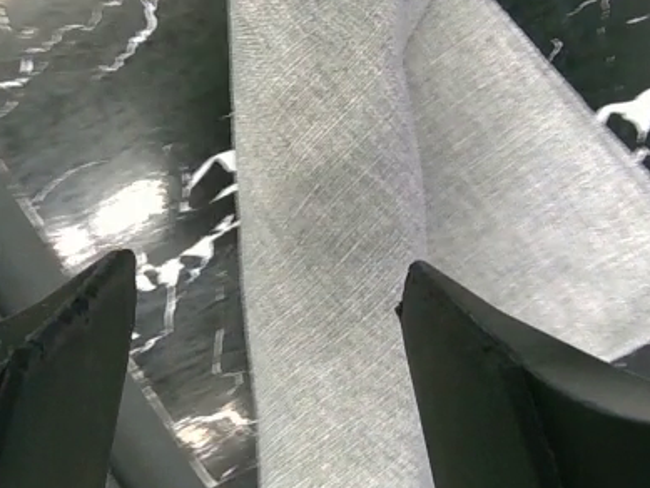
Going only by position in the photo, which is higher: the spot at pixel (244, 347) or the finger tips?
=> the finger tips
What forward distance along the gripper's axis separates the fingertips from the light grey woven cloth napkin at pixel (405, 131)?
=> around 42 millimetres
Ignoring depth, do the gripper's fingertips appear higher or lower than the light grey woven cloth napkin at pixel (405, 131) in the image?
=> lower
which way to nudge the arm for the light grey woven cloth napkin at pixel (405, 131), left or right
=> right
